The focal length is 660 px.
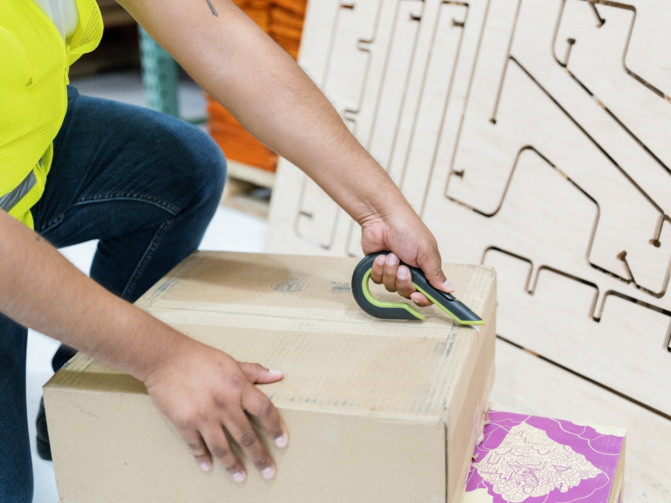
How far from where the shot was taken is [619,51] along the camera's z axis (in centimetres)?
106

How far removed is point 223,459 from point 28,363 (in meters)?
0.85

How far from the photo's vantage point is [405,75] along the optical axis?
4.48 feet

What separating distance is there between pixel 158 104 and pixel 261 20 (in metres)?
0.60

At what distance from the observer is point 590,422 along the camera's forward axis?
1093 mm

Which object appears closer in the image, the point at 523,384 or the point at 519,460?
the point at 519,460

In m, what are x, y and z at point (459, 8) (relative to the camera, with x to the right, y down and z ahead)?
(0.24, -0.47, 1.28)

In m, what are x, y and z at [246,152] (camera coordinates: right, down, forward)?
(-0.25, -0.28, 1.88)

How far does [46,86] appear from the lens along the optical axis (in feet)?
2.49

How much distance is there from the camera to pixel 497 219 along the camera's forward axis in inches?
47.8

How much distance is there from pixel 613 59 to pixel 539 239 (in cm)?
32

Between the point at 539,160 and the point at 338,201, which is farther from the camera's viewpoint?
the point at 539,160

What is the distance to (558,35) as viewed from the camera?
1.12 meters

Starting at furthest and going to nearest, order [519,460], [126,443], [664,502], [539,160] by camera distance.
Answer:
1. [539,160]
2. [664,502]
3. [519,460]
4. [126,443]

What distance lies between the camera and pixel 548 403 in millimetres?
1145

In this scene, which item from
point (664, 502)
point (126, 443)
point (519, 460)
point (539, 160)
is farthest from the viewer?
point (539, 160)

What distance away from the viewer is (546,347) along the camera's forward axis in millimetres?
1148

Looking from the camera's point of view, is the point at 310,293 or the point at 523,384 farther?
the point at 523,384

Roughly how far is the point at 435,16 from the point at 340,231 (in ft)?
1.62

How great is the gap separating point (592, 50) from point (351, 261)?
0.55 m

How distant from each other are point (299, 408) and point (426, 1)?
99 cm

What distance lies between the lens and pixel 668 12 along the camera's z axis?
3.29 ft

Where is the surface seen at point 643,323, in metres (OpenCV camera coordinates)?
(0.49, 0.11, 1.04)
